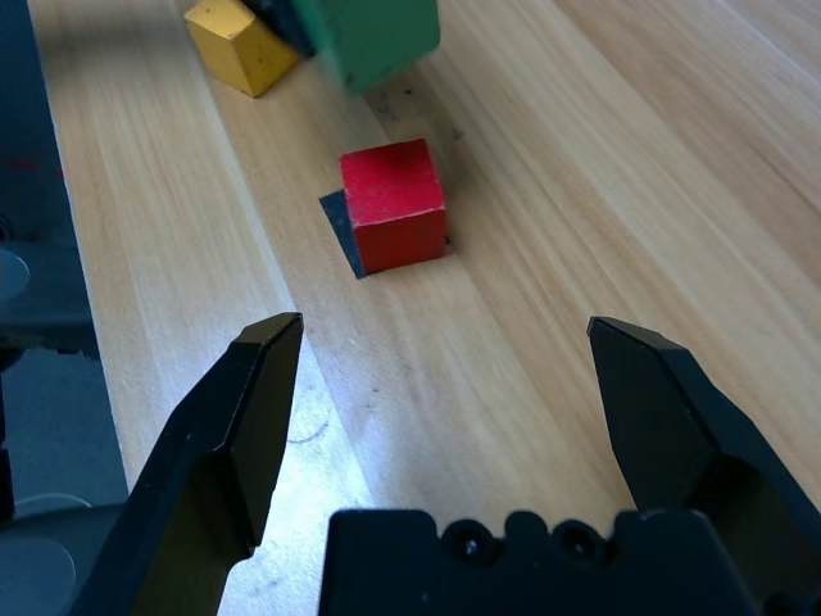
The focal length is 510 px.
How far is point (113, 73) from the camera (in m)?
0.31
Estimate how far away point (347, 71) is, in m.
0.17
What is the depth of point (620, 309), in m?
0.23
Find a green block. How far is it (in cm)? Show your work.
Location: (368, 39)
Endpoints: (317, 46), (436, 46)
Size in pixels = 436 - 317 = 119 px
True size ≈ 4.3 cm
Depth = focal length · true size / size in pixels = 510 · 4.3 / 119 = 18.4 cm
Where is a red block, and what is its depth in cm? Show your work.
Location: (394, 195)
Endpoints: (382, 147), (409, 263)
Size in pixels = √((409 - 382)² + (263 - 147)²) = 119 px
True size ≈ 5.4 cm
Depth = focal length · true size / size in pixels = 510 · 5.4 / 119 = 23.1 cm
